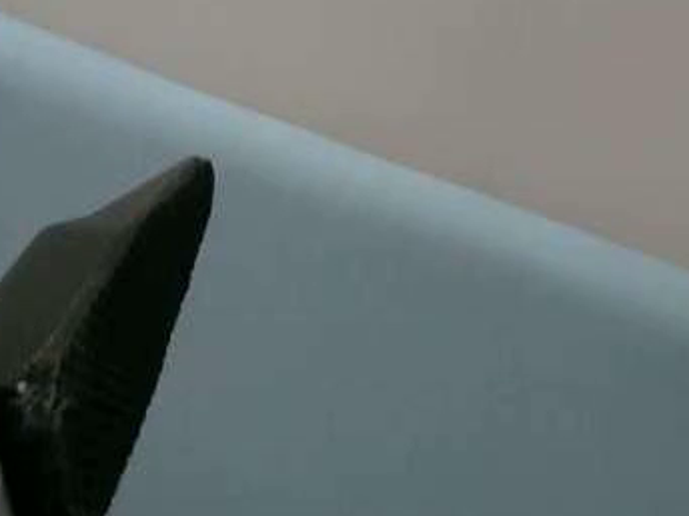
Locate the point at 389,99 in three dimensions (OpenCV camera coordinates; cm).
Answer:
(5.8, -15.2, 81.4)

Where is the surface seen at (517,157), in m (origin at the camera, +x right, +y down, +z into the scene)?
(0.221, -0.096, 0.802)

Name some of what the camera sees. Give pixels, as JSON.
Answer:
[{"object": "backrest", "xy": [379, 369]}]

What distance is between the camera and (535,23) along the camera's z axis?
76.8cm

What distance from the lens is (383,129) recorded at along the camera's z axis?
0.823m

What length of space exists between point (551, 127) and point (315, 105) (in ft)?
0.988

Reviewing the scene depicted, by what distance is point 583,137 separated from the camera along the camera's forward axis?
0.784 metres

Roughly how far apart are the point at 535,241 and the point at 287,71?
0.519m

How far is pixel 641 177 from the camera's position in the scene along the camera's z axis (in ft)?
2.564

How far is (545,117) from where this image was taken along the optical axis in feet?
2.583

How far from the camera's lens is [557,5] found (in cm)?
76.0

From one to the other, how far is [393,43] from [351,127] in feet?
0.316

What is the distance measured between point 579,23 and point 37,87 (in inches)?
24.19

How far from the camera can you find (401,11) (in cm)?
79.0

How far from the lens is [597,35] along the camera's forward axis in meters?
0.759
